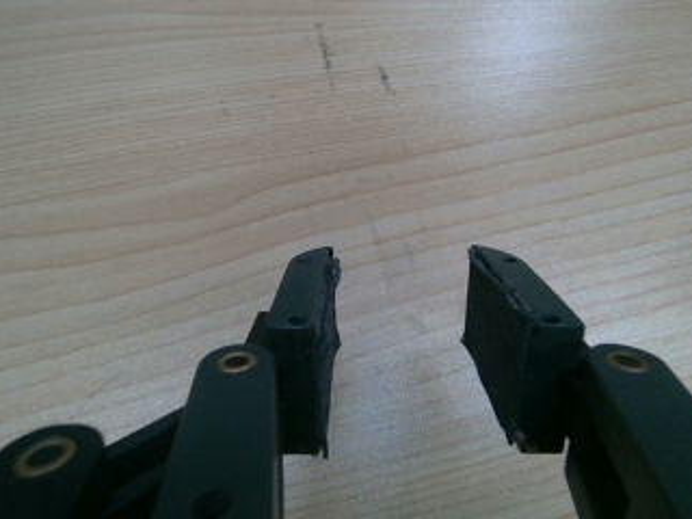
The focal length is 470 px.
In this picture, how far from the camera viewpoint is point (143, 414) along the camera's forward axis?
0.406ft

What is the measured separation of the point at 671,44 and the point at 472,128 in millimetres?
105

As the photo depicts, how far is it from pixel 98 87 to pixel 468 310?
0.535 ft

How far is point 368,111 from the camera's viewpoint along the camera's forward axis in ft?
0.577

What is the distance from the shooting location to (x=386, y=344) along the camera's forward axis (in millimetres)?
133

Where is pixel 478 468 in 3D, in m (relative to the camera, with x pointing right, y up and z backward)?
(0.034, -0.053, -0.118)

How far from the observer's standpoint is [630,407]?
0.060 m

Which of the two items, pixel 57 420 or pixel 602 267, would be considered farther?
pixel 602 267

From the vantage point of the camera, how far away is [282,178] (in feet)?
0.527

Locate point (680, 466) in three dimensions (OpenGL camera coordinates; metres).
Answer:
(0.037, -0.023, -0.051)

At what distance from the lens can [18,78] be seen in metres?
0.182

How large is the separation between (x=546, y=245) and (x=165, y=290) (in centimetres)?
11.9

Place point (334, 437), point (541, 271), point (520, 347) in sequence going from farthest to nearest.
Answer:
point (541, 271) > point (334, 437) > point (520, 347)

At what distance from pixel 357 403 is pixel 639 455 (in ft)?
0.263

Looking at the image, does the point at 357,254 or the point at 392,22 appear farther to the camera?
the point at 392,22

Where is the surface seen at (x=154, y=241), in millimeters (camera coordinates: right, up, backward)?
(-61, 6, -149)

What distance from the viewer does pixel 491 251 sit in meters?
0.097

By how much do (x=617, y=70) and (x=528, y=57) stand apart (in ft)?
0.118

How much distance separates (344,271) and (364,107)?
70 millimetres

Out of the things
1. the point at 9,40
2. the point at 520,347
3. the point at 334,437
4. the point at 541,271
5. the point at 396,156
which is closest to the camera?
the point at 520,347

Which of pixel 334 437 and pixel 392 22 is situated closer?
pixel 334 437

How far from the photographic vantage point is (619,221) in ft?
0.505

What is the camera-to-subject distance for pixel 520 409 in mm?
77
